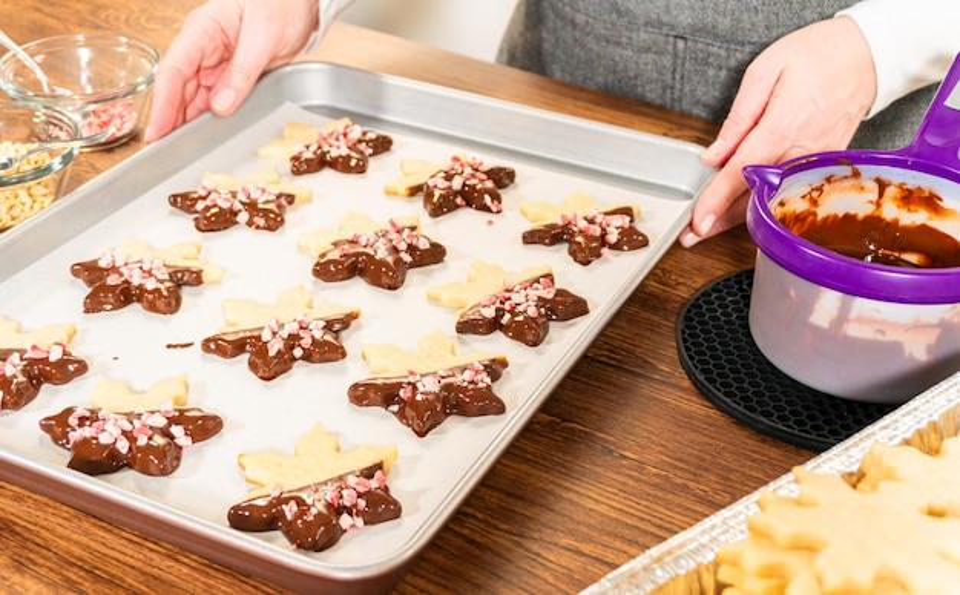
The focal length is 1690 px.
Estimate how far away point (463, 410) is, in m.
1.041
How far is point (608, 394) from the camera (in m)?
1.078
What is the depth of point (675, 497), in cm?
99.6
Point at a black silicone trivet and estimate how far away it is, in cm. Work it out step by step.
Pixel: (755, 374)
Edges: (683, 309), (838, 442)
Size in pixels = sqrt((838 - 683)^2 + (442 - 309)^2) = 204 px
Real size: about 13.0 cm
Distance from the camera = focal length * real size / size in pixels = 1690 * 13.0 / 204 = 107.7 cm
